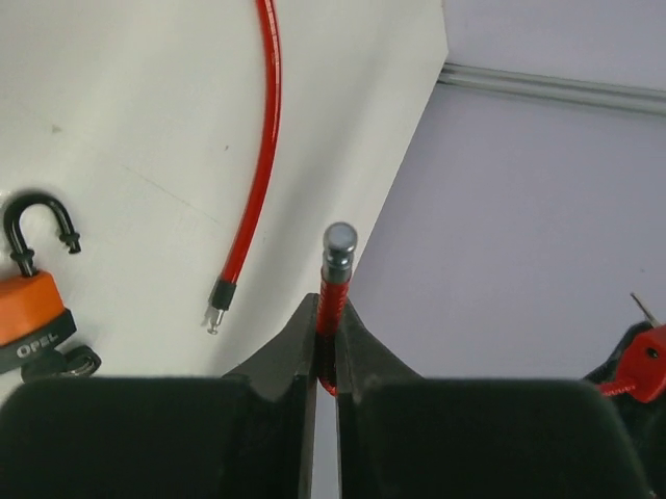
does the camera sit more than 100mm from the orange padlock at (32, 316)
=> Yes.
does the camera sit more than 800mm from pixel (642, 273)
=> No.
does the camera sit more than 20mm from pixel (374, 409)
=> Yes.
